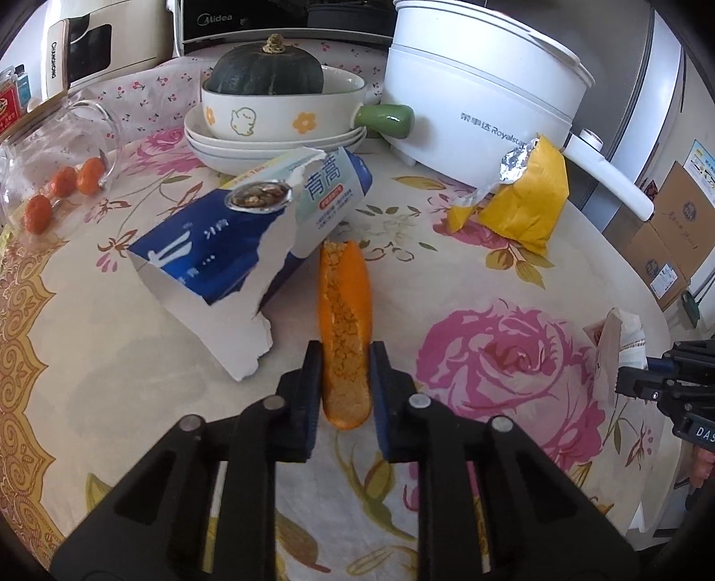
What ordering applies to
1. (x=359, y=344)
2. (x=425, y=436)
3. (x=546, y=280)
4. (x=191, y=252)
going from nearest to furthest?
(x=425, y=436)
(x=191, y=252)
(x=359, y=344)
(x=546, y=280)

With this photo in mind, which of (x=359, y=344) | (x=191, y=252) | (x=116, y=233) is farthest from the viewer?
(x=116, y=233)

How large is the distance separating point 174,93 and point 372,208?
0.30 meters

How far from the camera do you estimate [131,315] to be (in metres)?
0.12

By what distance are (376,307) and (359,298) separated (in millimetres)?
29

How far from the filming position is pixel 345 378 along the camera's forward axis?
4.05 inches

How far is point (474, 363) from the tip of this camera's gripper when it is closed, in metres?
0.07

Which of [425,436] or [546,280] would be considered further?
[546,280]

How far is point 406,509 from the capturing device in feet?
0.28

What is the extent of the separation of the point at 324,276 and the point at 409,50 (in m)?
0.22

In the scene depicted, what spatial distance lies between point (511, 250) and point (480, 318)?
0.295 feet

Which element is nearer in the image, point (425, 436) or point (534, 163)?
point (425, 436)

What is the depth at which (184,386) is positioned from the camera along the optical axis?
0.351 feet

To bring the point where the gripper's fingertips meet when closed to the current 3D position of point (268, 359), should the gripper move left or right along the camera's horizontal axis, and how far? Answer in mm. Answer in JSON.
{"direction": "left", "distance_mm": 36}

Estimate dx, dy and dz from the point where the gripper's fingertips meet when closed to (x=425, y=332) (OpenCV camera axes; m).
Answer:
(0.043, -0.007, 0.012)

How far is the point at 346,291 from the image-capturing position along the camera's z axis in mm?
123

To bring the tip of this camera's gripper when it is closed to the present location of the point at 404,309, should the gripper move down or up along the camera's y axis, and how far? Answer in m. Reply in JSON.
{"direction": "up", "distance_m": 0.019}

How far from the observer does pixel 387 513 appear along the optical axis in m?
0.08

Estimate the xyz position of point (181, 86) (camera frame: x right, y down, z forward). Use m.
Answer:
(-0.207, -0.245, 0.233)

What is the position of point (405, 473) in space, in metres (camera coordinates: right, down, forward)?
(0.026, 0.084, 0.097)

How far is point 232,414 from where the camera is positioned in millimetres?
104

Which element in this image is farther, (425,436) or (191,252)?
(191,252)

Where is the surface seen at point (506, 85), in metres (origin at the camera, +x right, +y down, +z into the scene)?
(0.126, -0.154, 0.147)

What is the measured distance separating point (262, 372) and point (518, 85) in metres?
0.26

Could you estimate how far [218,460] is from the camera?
6.4 cm

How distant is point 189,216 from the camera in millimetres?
102

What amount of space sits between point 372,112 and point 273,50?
0.326 ft
